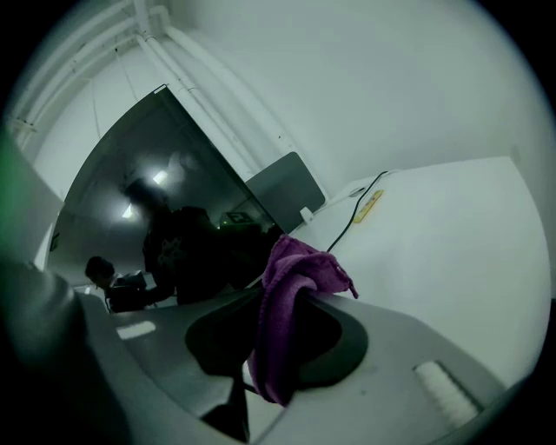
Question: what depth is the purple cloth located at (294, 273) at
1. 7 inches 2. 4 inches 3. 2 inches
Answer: 2

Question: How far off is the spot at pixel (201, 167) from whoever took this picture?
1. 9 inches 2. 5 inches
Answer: 2

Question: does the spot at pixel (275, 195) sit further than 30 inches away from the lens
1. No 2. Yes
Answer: 1

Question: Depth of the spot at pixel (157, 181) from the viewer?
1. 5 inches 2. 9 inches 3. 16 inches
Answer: 1

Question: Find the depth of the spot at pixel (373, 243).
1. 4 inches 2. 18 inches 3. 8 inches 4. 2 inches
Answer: 3

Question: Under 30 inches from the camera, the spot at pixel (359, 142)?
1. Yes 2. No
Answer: 1

